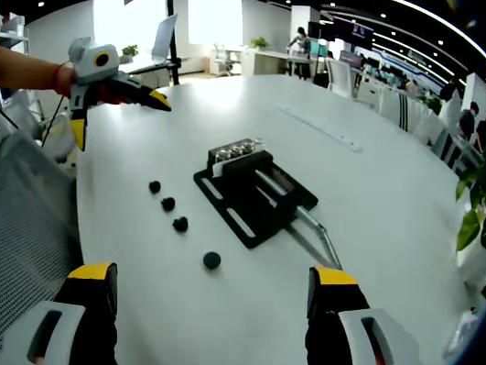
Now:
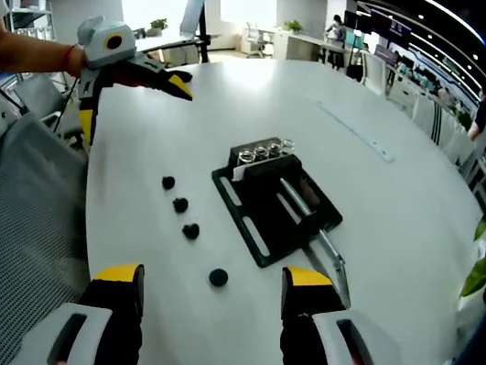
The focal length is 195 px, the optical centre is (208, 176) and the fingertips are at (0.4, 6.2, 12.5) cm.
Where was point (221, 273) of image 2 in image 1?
[214, 256]
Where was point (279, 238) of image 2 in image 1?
[262, 222]
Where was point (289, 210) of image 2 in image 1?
[267, 197]
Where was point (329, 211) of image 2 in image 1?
[304, 195]
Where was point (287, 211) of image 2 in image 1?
[265, 197]
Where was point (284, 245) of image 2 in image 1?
[267, 228]
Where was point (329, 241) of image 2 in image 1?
[307, 214]
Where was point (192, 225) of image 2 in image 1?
[181, 218]
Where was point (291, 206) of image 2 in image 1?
[267, 194]
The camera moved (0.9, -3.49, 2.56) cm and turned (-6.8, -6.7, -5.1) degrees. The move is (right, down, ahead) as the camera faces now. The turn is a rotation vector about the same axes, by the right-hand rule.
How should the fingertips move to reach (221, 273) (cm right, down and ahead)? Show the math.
Match in image 1: (214, 256)
Lens distortion: too large to triangulate
Depth by eye ≈ 17.4 cm
Right of the camera ≈ 1.3 cm
Down from the camera ≈ 9.6 cm
From the fingertips = (right, down, depth) - fingertips = (1.3, 9.6, 17.4) - (0.4, 6.2, 12.5) = (0.9, 3.4, 4.9) cm
If I closed now, would that point be between the fingertips? no
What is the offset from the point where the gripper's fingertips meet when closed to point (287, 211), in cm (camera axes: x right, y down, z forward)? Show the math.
Match in image 1: (265, 197)
Lens distortion: small
Without the rotation = (265, 197) rotated by (6.8, 6.7, 5.1) degrees = (289, 180)
Shift in y = 180 - 211 = -31 px
Pixels from centre = 180 - 176 = 4 px
Depth = (focal length × move down - pixels from centre × move ahead) / shift = (195 × (-3.49) - 4 × 2.56) / (-31) = (-680.55 - 10.24) / (-31) = -690.79 / (-31) = 22.3 cm
Right of the camera ≈ 9.8 cm
Down from the camera ≈ 4.3 cm
From the fingertips = (right, down, depth) - fingertips = (9.8, 4.3, 22.3) - (0.4, 6.2, 12.5) = (9.4, -1.9, 9.8) cm
If I closed now, would that point be between the fingertips? no
